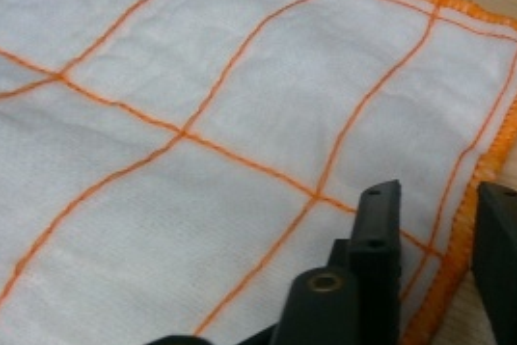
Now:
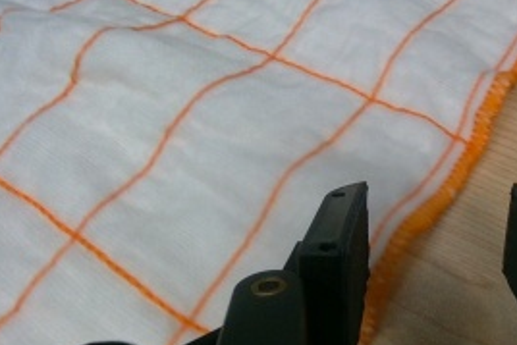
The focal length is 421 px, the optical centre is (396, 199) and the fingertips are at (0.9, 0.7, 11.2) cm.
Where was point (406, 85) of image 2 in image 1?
[360, 175]
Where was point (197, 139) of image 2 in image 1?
[64, 277]
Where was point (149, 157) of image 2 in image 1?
out of view
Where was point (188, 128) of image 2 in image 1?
[50, 260]
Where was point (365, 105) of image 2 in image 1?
[308, 205]
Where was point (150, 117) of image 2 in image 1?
out of view
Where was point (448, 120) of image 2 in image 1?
[417, 225]
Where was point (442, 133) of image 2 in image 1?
[410, 245]
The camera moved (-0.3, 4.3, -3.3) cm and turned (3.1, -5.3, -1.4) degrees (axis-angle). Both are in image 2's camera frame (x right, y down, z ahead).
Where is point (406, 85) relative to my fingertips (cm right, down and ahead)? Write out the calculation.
In image 1: (360, 175)
Lens distortion: small
Without the rotation = (360, 175) rotated by (-3.1, 5.3, 1.4) degrees = (399, 197)
Disparity in y = 197 - 85 = 112 px
Pixels from centre = 197 - 199 = -2 px
Depth = (focal length * move down - pixels from centre * move ahead) / disparity = (421 * 4.3 - (-2) * (-3.3)) / 112 = (1810.3 - 6.6) / 112 = 1803.7 / 112 = 16.1 cm
Right of the camera = (x - centre x) * depth / focal length = (406 - 396) * 16.1 / 421 = 0.4 cm
Down from the camera = (y - centre y) * depth / focal length = (85 - 199) * 16.1 / 421 = -4.4 cm
Offset = (right, down, depth) - fingertips = (0.4, -4.4, 16.1) - (0.9, 0.7, 11.2) = (-0.5, -5.1, 4.9) cm
Between the fingers? no
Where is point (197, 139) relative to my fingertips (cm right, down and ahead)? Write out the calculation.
In image 1: (64, 277)
Lens distortion: small
Without the rotation = (64, 277) rotated by (-3.1, 5.3, 1.4) degrees = (118, 288)
Disparity in y = 288 - 139 = 149 px
Pixels from centre = 288 - 199 = 89 px
Depth = (focal length * move down - pixels from centre * move ahead) / disparity = (421 * 4.3 - 89 * (-3.3)) / 149 = (1810.3 - (-293.7)) / 149 = 2104 / 149 = 14.1 cm
Right of the camera = (x - centre x) * depth / focal length = (197 - 396) * 14.1 / 421 = -6.7 cm
Down from the camera = (y - centre y) * depth / focal length = (139 - 199) * 14.1 / 421 = -2.0 cm
Offset = (right, down, depth) - fingertips = (-6.7, -2.0, 14.1) - (0.9, 0.7, 11.2) = (-7.6, -2.7, 2.9) cm
Between the fingers? no
